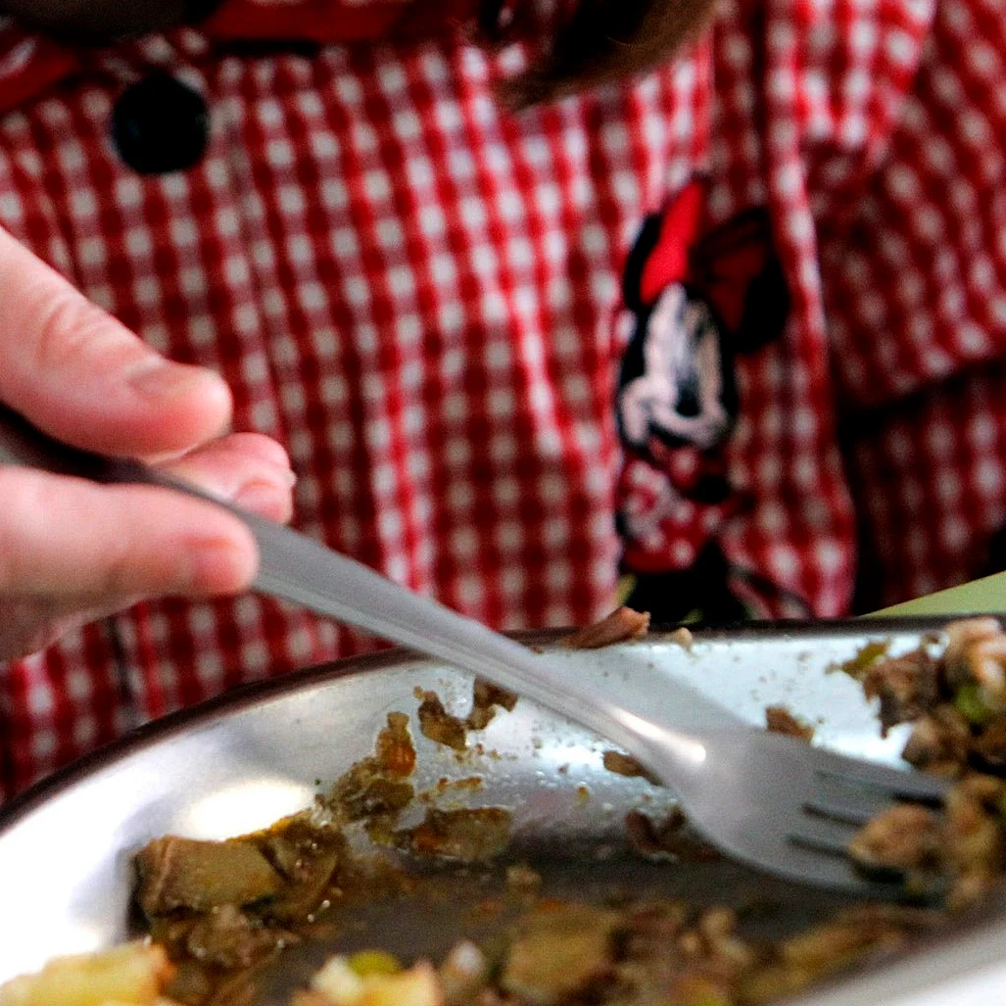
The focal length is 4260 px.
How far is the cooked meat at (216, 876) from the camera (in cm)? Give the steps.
Edges: (137, 888), (280, 875)
Physical size: about 2.4 cm
Size in the image = sqrt((280 - 137)^2 + (888 - 875)^2) = 144 px
Depth = focal length * physical size / size in the image = 4260 * 2.4 / 144 = 71.0 cm
